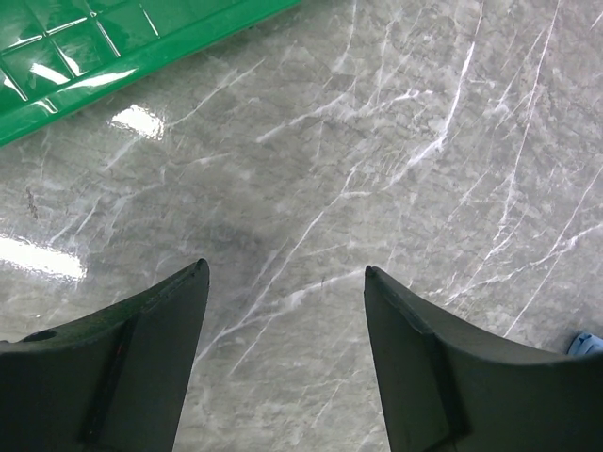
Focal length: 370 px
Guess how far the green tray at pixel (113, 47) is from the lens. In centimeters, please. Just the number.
21.9
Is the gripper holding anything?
No, it's empty.
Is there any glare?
Yes, bright light reflects off the glossy surface on the left and off the green plastic.
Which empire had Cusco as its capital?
The Inca Empire
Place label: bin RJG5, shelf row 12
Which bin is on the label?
The label says bin RJG5.
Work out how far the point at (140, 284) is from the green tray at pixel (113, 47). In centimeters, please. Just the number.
15.1
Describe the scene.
Two dark gripper fingers reach in from the bottom over a shiny grey surface with white marble-like veins. Part of a green plastic tray is at the top left. A small bit of something blue shows at the right edge.
